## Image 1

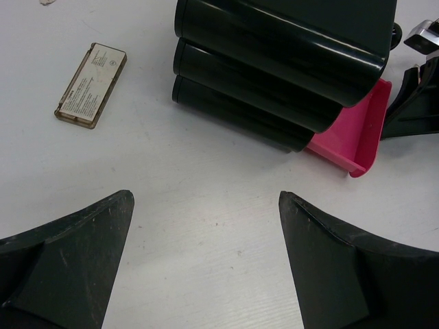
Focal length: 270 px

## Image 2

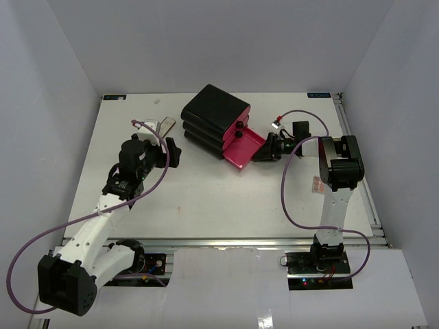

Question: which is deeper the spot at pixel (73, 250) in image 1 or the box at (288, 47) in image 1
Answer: The box at (288, 47) in image 1.

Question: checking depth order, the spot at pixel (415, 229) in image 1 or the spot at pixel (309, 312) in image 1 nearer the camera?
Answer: The spot at pixel (309, 312) in image 1.

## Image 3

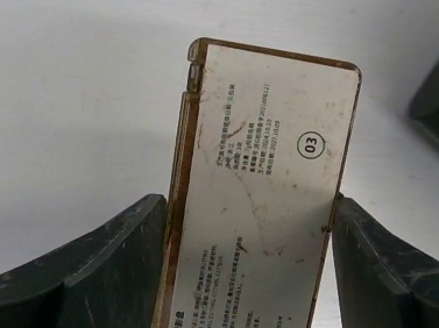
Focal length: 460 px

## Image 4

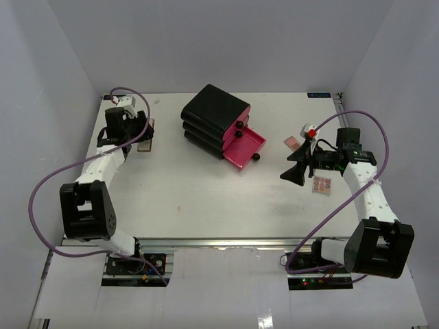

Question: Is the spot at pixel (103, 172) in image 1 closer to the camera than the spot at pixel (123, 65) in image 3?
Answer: No.

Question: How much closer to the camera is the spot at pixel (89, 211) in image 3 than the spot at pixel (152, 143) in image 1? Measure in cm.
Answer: 8.5 cm.

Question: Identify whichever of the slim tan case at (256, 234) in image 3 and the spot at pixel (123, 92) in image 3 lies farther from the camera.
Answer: The spot at pixel (123, 92) in image 3.

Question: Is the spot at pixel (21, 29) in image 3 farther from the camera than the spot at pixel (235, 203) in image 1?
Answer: No.

